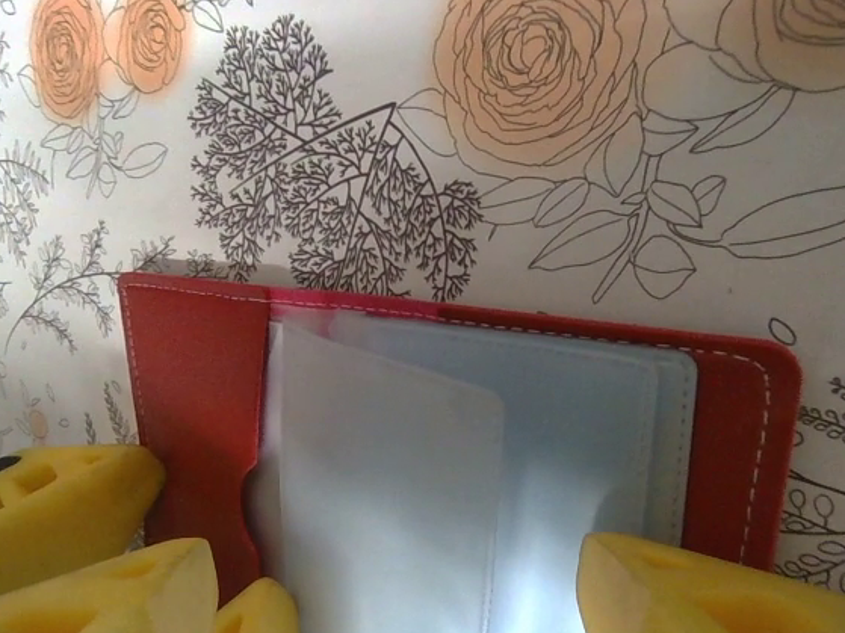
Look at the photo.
If the gripper were to line up with the red leather, would it shift left or right? Left
How much do the fingers need to go left or right to get in line with the wallet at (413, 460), in cm? 0.4 centimetres right
How far should the end effector advance along its axis to be level with the wallet, in cm? About 2.7 centimetres
State the up/down offset of the red leather from the gripper's pointing line in the end effector's frame. Use cm. 0.8 centimetres up
